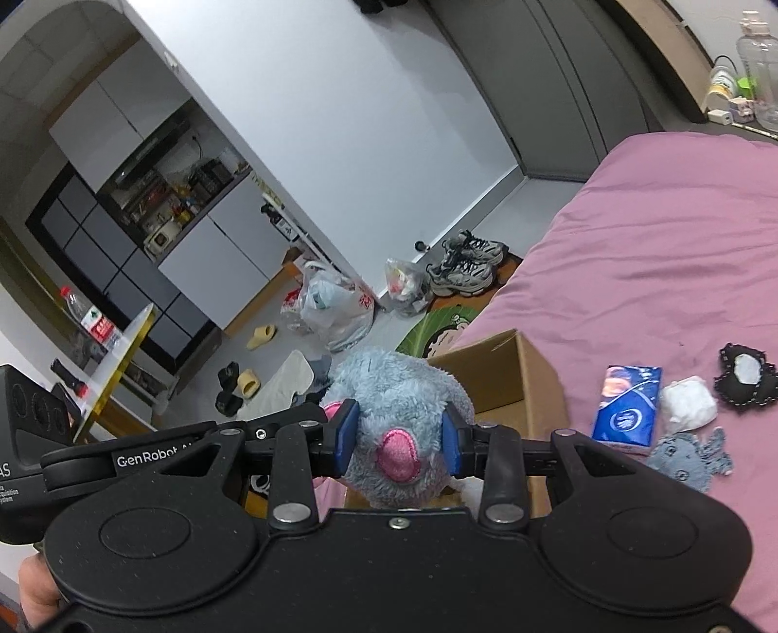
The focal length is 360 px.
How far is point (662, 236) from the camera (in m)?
0.329
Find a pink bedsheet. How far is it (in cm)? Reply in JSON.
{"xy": [657, 244], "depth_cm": 32.9}
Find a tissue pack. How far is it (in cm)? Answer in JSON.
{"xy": [627, 407], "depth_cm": 24.0}
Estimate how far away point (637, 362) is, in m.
0.273
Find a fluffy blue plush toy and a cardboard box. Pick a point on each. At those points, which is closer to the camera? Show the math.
Fluffy blue plush toy: pixel (397, 390), depth ≈ 13.7 cm
Cardboard box: pixel (506, 375), depth ≈ 30.0 cm
Compare the depths: 13.7 < 30.0
Closer: fluffy blue plush toy
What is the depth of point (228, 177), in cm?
218.2
